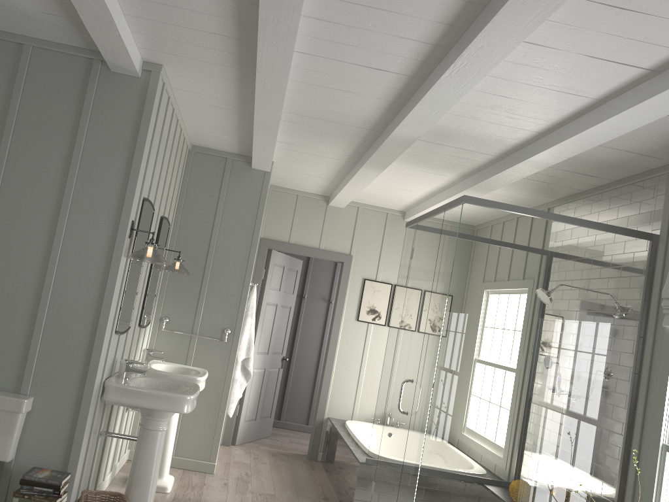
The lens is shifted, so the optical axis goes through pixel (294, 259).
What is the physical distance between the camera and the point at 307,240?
20.4 feet

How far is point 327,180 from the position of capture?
18.1 feet

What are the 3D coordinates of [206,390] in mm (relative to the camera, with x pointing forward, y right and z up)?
(5017, -760, -1133)

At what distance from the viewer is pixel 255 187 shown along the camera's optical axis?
5176mm

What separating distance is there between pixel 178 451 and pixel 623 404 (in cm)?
342

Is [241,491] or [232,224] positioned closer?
[241,491]

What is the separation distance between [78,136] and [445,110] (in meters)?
2.06

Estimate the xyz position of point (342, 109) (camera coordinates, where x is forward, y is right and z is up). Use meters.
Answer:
(3.56, 0.30, 0.93)

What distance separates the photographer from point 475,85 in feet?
9.47

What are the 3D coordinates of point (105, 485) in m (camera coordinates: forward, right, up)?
(4.11, -1.34, -1.60)

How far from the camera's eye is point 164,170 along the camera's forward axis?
4164 millimetres

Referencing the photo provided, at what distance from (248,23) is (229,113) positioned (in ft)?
4.58

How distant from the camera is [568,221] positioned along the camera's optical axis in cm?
343

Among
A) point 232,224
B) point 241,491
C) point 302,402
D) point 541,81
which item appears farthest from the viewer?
point 302,402

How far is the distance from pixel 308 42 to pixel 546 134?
1.55 meters

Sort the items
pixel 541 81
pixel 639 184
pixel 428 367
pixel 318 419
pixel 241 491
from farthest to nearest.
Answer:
pixel 318 419 > pixel 241 491 > pixel 639 184 > pixel 428 367 > pixel 541 81

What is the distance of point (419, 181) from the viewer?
4927 mm

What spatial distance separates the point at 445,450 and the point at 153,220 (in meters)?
2.44

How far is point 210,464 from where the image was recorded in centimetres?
497

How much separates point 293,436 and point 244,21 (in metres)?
5.39

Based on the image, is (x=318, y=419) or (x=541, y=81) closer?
(x=541, y=81)

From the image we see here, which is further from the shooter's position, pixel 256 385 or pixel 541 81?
pixel 256 385

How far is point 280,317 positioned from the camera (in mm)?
6606
